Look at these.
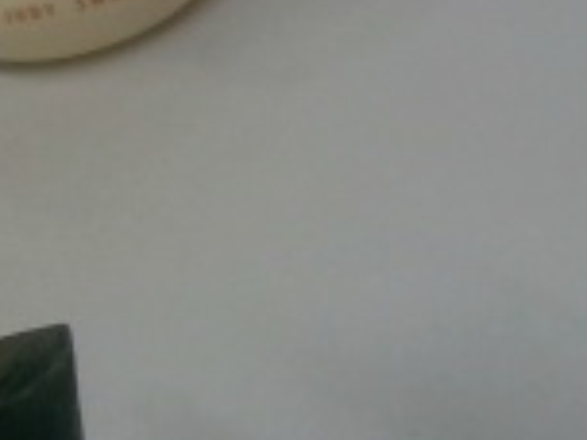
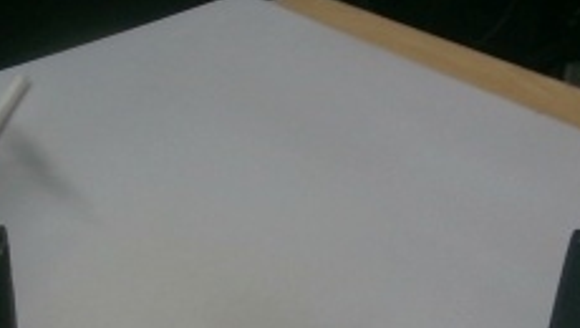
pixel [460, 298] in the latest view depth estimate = 31.0 cm.
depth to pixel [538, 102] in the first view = 21.5 cm.
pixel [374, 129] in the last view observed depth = 45.3 cm.
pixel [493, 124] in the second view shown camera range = 45.5 cm.
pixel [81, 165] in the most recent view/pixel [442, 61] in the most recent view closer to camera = Pixel [81, 165] in the most recent view.
